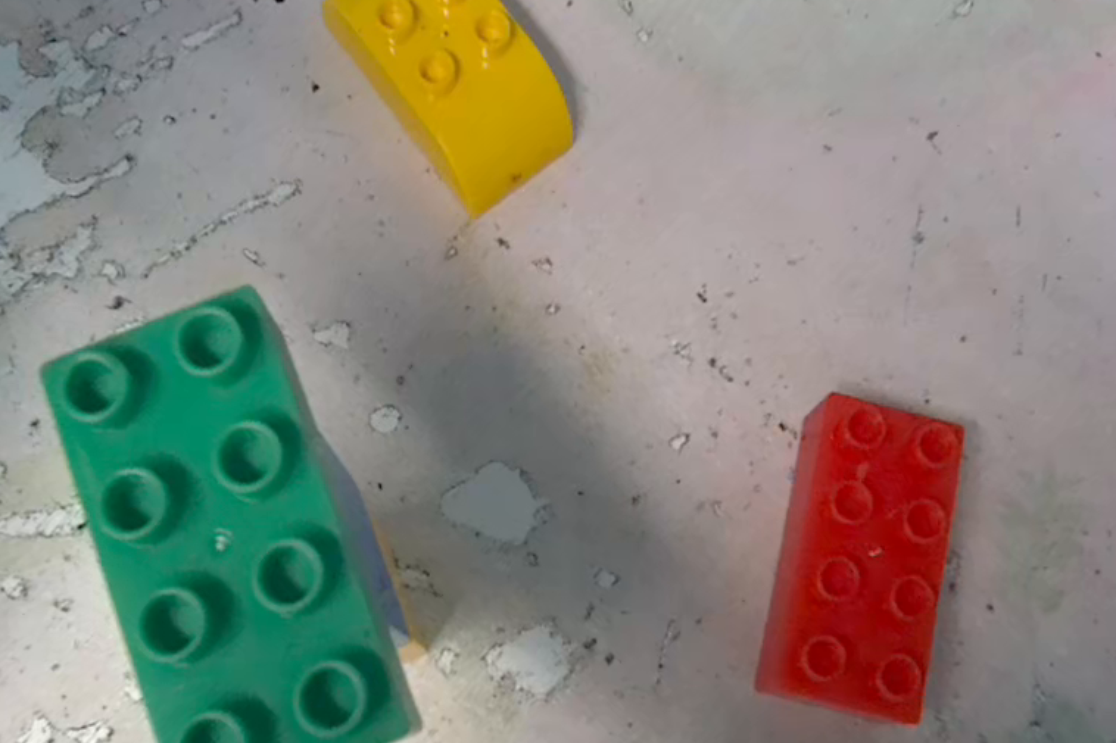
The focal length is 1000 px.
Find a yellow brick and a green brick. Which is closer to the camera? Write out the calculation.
Yellow brick: pixel (420, 21), depth: about 23.6 cm
Green brick: pixel (234, 548), depth: about 13.5 cm
Compare the depths: 13.5 < 23.6
Closer: green brick
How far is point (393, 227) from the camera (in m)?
0.247
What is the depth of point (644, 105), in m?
0.255
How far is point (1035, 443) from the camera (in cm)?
24.4
